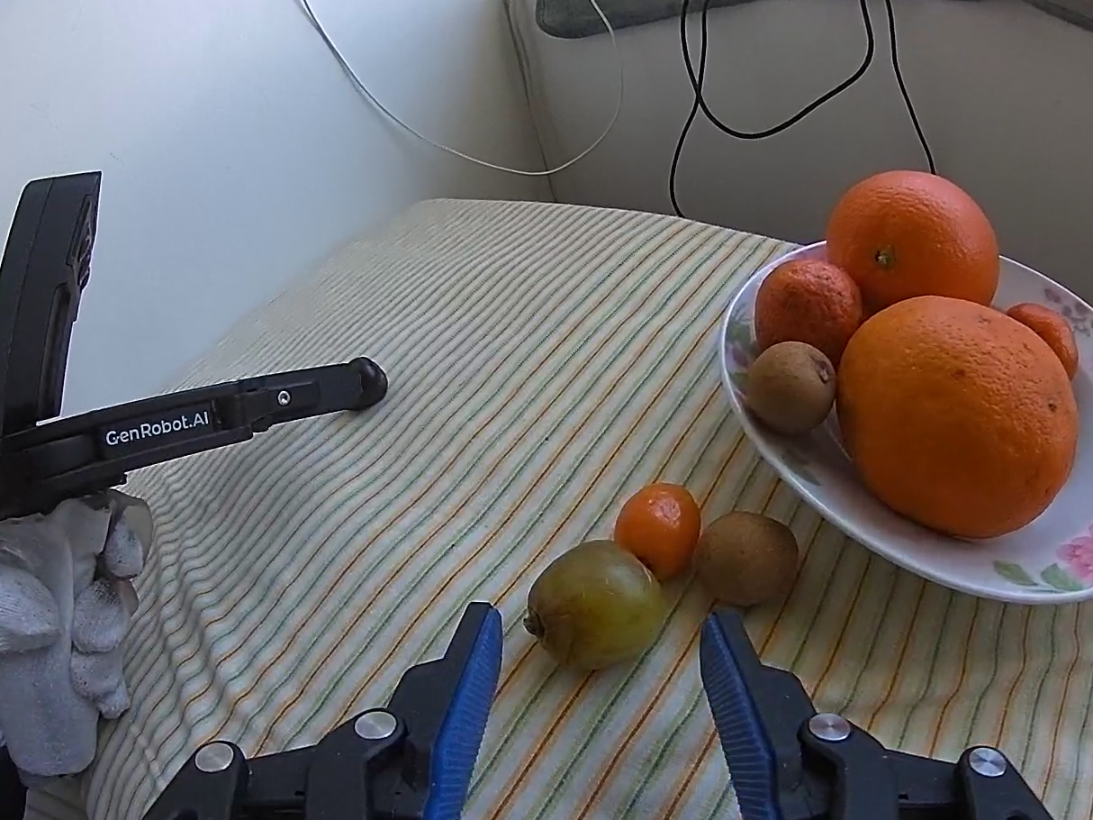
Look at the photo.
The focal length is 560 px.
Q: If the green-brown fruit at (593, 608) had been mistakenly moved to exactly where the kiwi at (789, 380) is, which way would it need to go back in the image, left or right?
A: left
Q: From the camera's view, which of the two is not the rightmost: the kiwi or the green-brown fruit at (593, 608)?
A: the green-brown fruit
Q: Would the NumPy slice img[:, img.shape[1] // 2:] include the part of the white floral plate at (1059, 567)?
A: yes
